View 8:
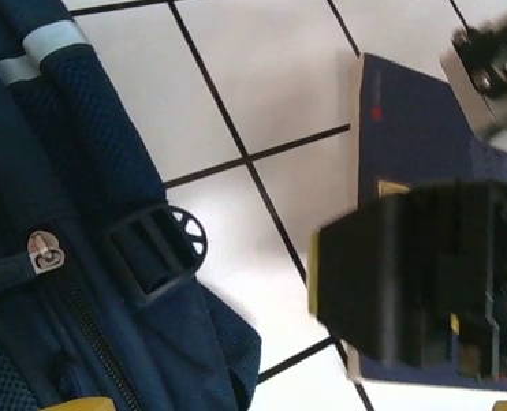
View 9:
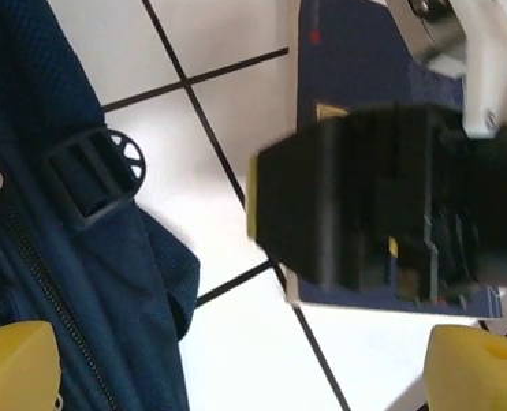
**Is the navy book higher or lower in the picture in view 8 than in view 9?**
lower

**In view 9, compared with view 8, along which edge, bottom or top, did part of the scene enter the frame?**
bottom

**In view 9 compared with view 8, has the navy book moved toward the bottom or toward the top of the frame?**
toward the top

